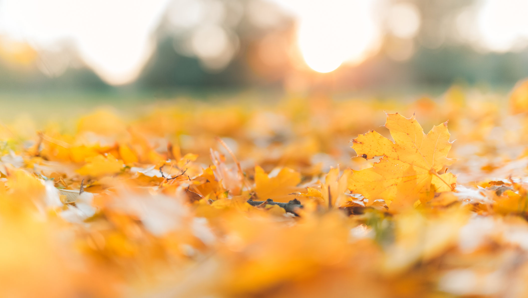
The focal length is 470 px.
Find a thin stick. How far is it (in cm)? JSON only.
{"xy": [234, 160], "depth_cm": 58.9}
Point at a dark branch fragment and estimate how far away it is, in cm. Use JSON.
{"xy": [284, 205], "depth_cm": 53.7}
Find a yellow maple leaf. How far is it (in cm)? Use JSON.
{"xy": [404, 162], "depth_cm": 54.9}
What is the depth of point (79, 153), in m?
0.67
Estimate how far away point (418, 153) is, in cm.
54.7
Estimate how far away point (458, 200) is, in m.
0.51
